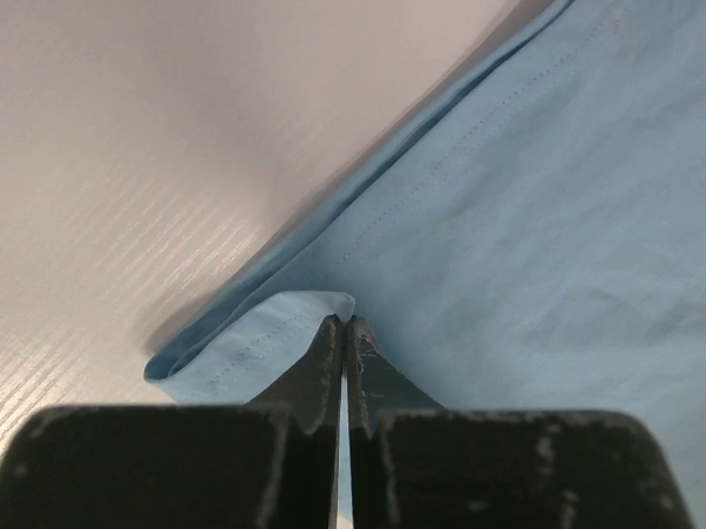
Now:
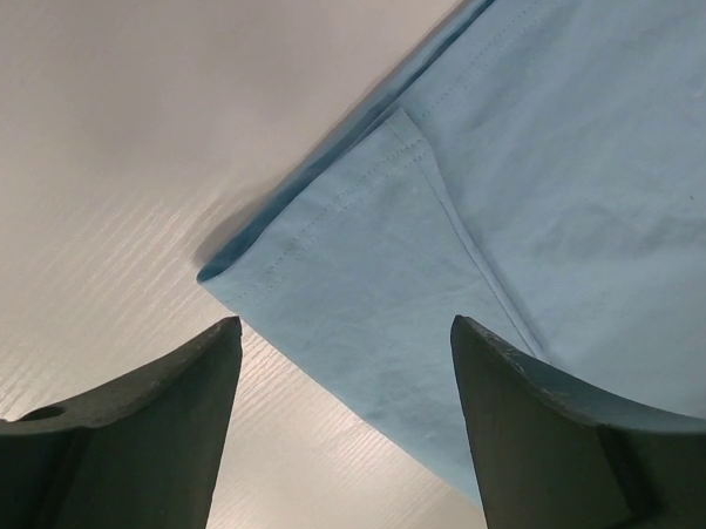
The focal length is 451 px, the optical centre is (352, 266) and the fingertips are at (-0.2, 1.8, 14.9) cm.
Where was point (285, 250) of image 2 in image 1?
[233, 361]
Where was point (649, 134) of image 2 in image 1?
[665, 216]
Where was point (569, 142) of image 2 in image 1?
[569, 226]
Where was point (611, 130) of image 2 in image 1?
[620, 213]
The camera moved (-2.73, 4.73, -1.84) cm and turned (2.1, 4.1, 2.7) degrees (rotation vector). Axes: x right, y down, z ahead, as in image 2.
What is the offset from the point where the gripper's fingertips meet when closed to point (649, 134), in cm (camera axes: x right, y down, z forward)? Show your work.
Same point in image 1: (665, 216)
Lens distortion: small
Corrected for the turn = (665, 216) rotated by (-2.1, -4.1, -2.7) degrees = (616, 221)
Shift in y = 221 - 134 = 87 px
Pixels from centre = 221 - 266 = -45 px
Depth = (focal length * move down - pixels from centre * move ahead) / shift = (451 * 4.73 - (-45) * (-1.84)) / 87 = (2133.23 - 82.8) / 87 = 2050.43 / 87 = 23.6 cm
Right of the camera = (x - centre x) * depth / focal length = (649 - 352) * 23.6 / 451 = 15.5 cm
Down from the camera = (y - centre y) * depth / focal length = (134 - 266) * 23.6 / 451 = -6.9 cm
From the fingertips = (right, down, depth) - fingertips = (15.5, -6.9, 23.6) - (-0.2, 1.8, 14.9) = (15.7, -8.7, 8.7) cm
Would closing now pinch that exact spot? no
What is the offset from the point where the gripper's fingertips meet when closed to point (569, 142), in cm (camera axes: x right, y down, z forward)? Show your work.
Same point in image 1: (569, 226)
Lens distortion: small
Corrected for the turn = (569, 226) rotated by (-2.1, -4.1, -2.7) degrees = (528, 235)
Shift in y = 235 - 142 = 93 px
Pixels from centre = 235 - 266 = -31 px
Depth = (focal length * move down - pixels from centre * move ahead) / shift = (451 * 4.73 - (-31) * (-1.84)) / 93 = (2133.23 - 57.04) / 93 = 2076.19 / 93 = 22.3 cm
Right of the camera = (x - centre x) * depth / focal length = (569 - 352) * 22.3 / 451 = 10.7 cm
Down from the camera = (y - centre y) * depth / focal length = (142 - 266) * 22.3 / 451 = -6.1 cm
From the fingertips = (right, down, depth) - fingertips = (10.7, -6.1, 22.3) - (-0.2, 1.8, 14.9) = (10.9, -7.9, 7.4) cm
Would closing now pinch that exact spot? no
